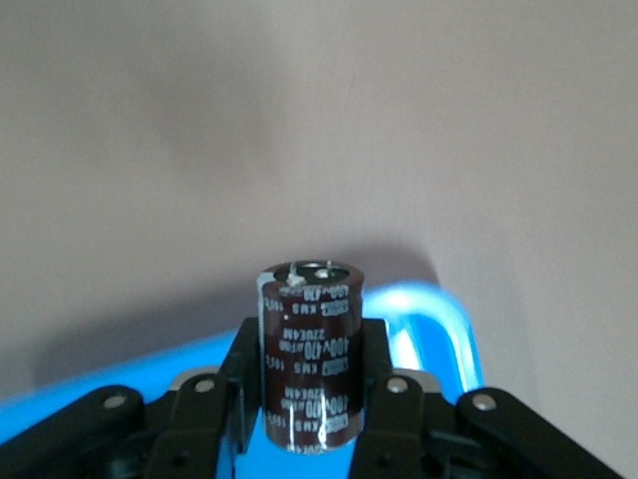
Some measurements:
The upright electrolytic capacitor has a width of 1.1 inches.
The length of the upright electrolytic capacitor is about 2.0 inches.
